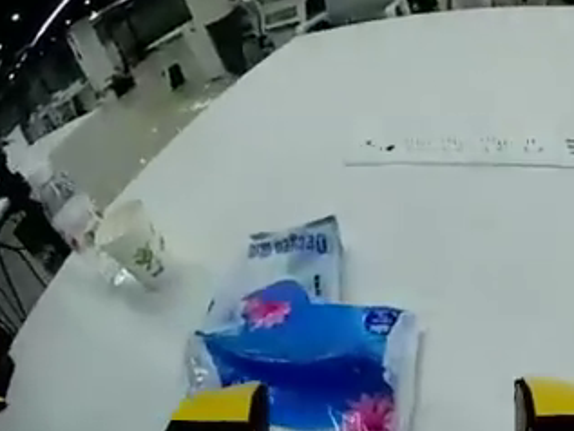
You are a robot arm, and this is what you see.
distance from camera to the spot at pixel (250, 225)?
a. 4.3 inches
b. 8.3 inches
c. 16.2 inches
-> c.
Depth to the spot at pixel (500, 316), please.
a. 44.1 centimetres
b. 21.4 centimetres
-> b.
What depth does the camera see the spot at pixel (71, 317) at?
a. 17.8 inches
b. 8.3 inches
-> a.
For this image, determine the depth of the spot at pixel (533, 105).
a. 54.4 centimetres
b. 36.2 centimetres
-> b.
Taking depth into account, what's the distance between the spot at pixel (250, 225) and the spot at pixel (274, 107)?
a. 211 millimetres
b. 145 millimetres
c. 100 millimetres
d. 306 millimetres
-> d.
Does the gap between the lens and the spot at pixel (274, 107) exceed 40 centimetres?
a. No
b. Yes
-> b.
